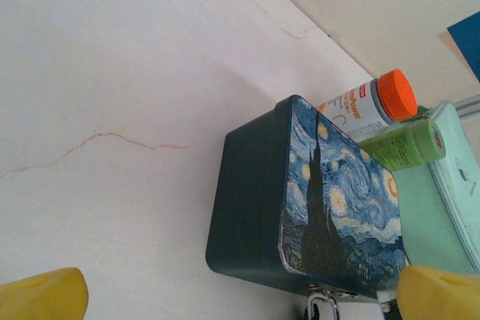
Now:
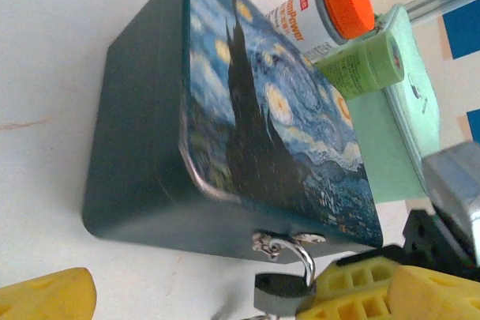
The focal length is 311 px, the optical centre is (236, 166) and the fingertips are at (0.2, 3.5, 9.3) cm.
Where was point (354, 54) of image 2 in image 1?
[402, 134]
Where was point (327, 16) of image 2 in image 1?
[379, 104]
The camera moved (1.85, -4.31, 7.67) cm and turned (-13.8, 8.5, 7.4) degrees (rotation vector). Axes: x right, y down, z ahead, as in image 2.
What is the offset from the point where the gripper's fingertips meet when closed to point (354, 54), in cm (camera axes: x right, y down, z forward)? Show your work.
Match in image 1: (402, 134)
Lens distortion: small
Without the rotation = (402, 134) rotated by (13.8, -8.5, -7.4) degrees = (345, 41)
Parallax in y = 41 - 54 = -13 px
Pixels from centre = 41 - 166 = -125 px
Depth = (focal length * move down - pixels from centre * move ahead) / parallax = (311 * (-4.31) - (-125) * 7.67) / (-13) = (-1340.41 - (-958.75)) / (-13) = -381.66 / (-13) = 29.4 cm
Right of the camera: about 11.3 cm
Down from the camera: about -10.6 cm
From the fingertips = (right, down, depth) - fingertips = (11.3, -10.6, 29.4) - (0.2, 3.5, 9.3) = (11.1, -14.1, 20.1) cm
Between the fingers? no
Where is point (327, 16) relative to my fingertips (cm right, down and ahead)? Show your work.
Match in image 1: (379, 104)
Lens distortion: small
Without the rotation = (379, 104) rotated by (13.8, -8.5, -7.4) degrees = (322, 10)
Parallax in y = 10 - 16 = -6 px, too small to triangulate
Depth: about 22.6 cm
Right of the camera = (x - centre x) * depth / focal length = (327 - 236) * 22.6 / 311 = 6.6 cm
Down from the camera = (y - centre y) * depth / focal length = (16 - 166) * 22.6 / 311 = -10.9 cm
From the fingertips = (right, down, depth) - fingertips = (6.6, -10.9, 22.6) - (0.2, 3.5, 9.3) = (6.4, -14.4, 13.3) cm
Between the fingers? no
